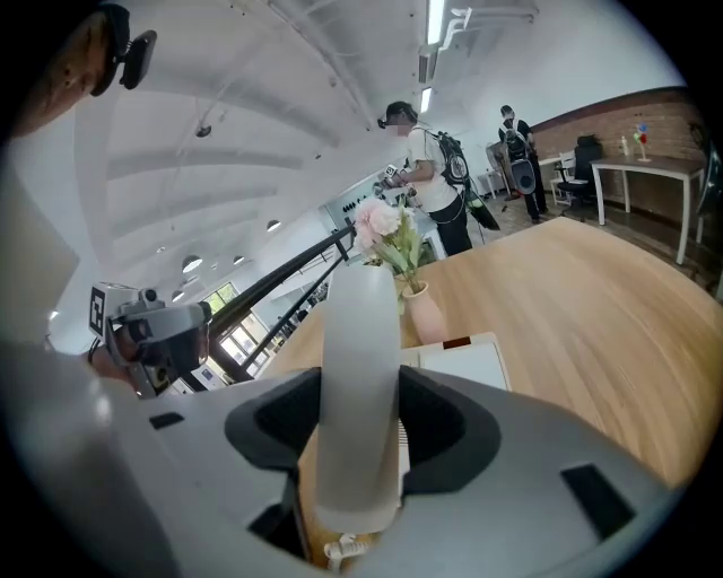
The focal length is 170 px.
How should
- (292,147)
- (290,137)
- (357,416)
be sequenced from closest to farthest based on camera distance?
(357,416) < (290,137) < (292,147)

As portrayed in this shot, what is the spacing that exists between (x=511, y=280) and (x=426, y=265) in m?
0.335

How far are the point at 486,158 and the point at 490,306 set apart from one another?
242.01 inches

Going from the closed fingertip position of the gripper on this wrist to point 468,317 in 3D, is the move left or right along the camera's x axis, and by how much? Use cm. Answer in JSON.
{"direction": "right", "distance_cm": 23.7}

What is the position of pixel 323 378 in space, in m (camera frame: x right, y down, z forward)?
(-0.022, 0.054, 0.090)

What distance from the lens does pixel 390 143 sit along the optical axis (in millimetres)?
4440

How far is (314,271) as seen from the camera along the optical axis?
6.787 meters

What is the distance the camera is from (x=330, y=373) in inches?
3.54

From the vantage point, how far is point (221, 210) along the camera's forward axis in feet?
13.333

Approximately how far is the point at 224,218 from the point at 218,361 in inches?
243.83

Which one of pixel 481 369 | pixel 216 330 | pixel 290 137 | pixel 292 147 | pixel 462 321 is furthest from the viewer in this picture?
pixel 292 147

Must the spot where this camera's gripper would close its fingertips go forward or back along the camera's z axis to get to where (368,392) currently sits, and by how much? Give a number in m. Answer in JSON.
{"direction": "back", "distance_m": 0.020}

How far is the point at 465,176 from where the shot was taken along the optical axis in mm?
956

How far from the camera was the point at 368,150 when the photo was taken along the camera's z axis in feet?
15.418

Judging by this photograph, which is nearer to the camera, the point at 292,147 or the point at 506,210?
the point at 506,210

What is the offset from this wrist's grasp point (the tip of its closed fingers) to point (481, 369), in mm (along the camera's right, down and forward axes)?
(156, 52, 65)

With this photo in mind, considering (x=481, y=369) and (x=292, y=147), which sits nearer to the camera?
(x=481, y=369)

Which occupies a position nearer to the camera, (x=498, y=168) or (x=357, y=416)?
(x=357, y=416)

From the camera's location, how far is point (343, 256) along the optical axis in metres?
1.664

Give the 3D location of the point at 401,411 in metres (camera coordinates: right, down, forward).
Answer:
(0.023, 0.072, 0.082)

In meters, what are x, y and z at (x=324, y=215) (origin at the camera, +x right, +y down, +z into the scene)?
(-1.396, -2.702, 6.197)

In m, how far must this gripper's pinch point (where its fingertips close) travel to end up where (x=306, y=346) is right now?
0.523

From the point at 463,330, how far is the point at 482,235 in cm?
281.4

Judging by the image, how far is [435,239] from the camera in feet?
3.890

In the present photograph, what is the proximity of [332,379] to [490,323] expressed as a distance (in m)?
0.333

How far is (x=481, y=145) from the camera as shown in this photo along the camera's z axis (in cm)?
351.4

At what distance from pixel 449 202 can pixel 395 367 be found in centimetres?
132.8
